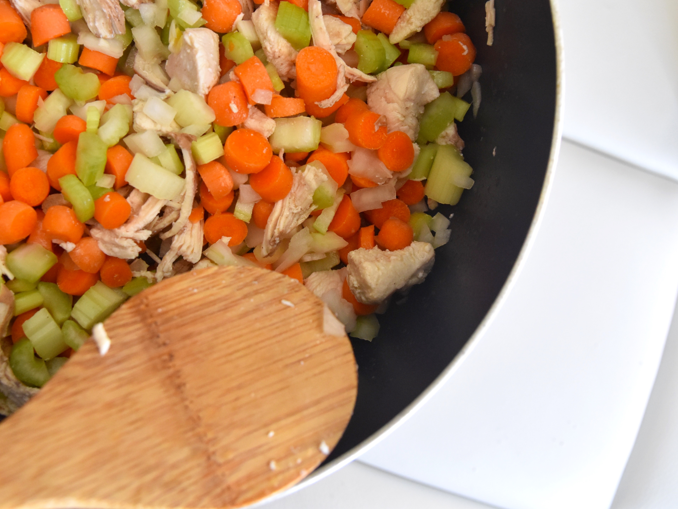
Query: I need the length of the cooked chicken chunk at [388, 270]. [cm]
Result: 3.0 cm
Query: Where along the depth axis is the cooked chicken chunk at [388, 270], counting from the camera in cm?
Result: 23.4 cm
